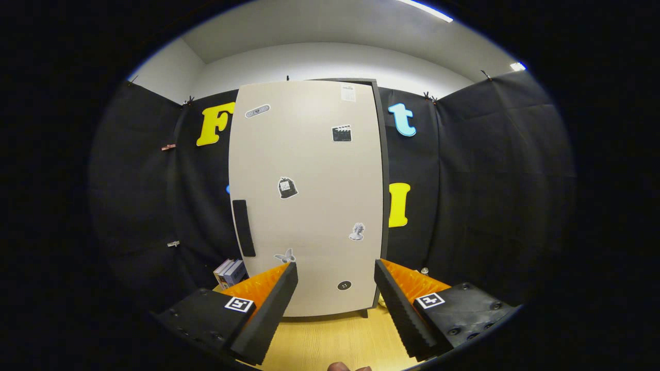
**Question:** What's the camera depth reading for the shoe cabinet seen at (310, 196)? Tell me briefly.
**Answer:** Its depth is about 13.0 in.

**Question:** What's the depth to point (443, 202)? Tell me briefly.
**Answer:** 36.0 in, roughly.

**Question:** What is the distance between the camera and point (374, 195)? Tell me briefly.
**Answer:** The depth is 14.3 in.

